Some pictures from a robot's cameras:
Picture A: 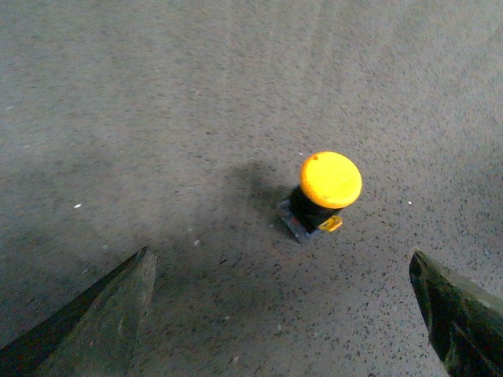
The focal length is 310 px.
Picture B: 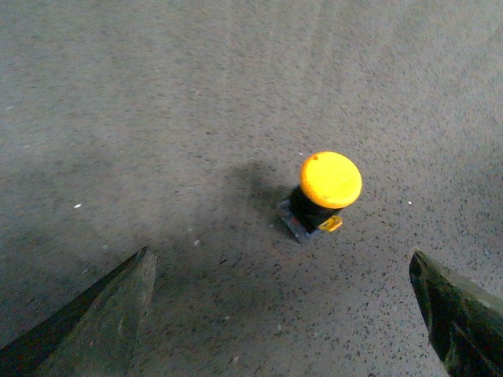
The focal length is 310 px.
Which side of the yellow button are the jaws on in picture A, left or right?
Left.
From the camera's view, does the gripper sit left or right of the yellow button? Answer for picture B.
Left.
